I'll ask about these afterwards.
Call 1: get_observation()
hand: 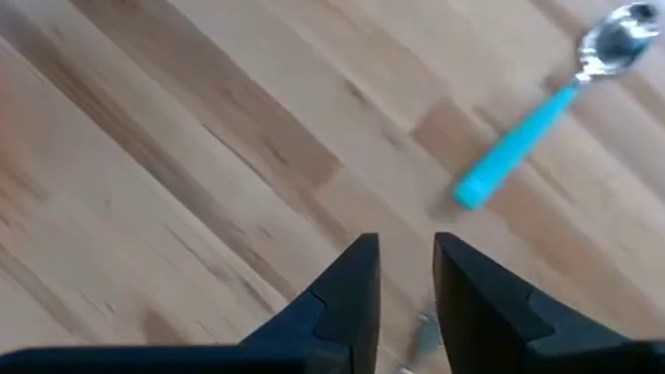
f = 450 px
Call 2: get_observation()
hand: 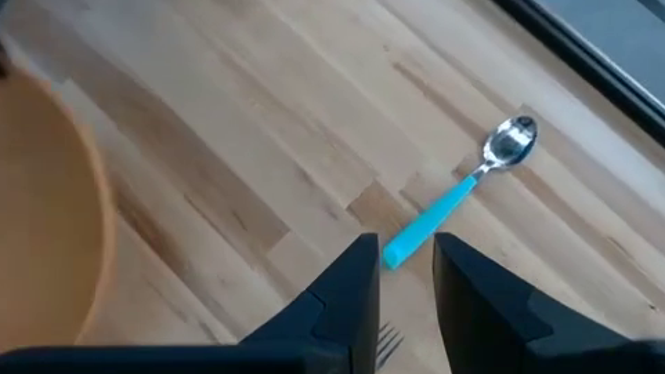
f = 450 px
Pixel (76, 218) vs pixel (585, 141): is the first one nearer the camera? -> yes
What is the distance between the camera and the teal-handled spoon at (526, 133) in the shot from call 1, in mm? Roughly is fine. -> roughly 297 millimetres
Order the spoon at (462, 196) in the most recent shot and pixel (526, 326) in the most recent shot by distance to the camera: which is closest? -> pixel (526, 326) in the most recent shot
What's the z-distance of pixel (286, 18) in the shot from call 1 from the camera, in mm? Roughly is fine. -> roughly 309 millimetres
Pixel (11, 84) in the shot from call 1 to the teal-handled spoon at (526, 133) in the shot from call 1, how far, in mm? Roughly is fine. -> roughly 338 millimetres
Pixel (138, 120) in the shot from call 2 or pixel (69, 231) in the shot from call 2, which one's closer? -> pixel (69, 231) in the shot from call 2
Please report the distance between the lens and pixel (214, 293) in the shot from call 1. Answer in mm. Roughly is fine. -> roughly 291 millimetres
